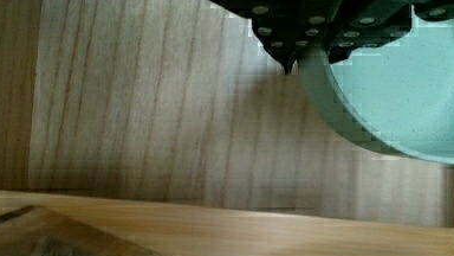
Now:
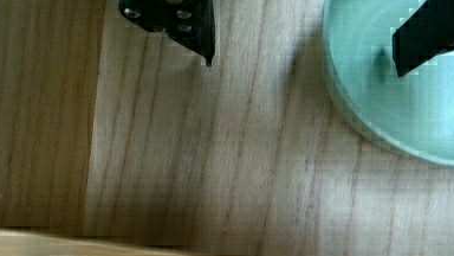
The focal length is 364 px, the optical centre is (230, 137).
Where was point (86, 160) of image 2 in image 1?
[28, 139]
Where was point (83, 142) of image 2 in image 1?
[25, 125]
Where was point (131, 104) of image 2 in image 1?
[63, 95]
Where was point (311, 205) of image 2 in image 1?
[201, 167]
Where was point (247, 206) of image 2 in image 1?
[156, 169]
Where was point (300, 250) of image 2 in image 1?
[194, 198]
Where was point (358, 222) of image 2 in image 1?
[233, 176]
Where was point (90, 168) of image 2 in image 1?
[31, 145]
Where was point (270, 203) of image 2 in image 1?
[172, 166]
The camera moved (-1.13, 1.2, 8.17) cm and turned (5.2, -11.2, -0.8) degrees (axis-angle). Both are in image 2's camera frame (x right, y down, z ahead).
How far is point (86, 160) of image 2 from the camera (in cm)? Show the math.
In image 1: (28, 139)
Lens distortion: small
With the camera's turn undone = (28, 139) rotated by (-5.2, 11.2, 0.8) degrees = (112, 169)
Disparity in x = 112 - 86 = 26 px
Pixels from centre = 112 - 230 = -118 px
Depth = (focal length × move right - pixels from centre × move ahead) / disparity = (364 × (-1.13) - (-118) × 8.17) / 26 = (-411.32 - (-964.06)) / 26 = 552.74 / 26 = 21.3 cm
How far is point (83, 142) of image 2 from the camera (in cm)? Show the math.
In image 1: (25, 125)
Lens distortion: small
With the camera's turn undone = (25, 125) rotated by (-5.2, 11.2, 0.8) degrees = (110, 156)
Disparity in x = 110 - 83 = 27 px
Pixels from centre = 110 - 230 = -120 px
Depth = (focal length × move right - pixels from centre × move ahead) / disparity = (364 × (-1.13) - (-120) × 8.17) / 27 = (-411.32 - (-980.4)) / 27 = 569.08 / 27 = 21.1 cm
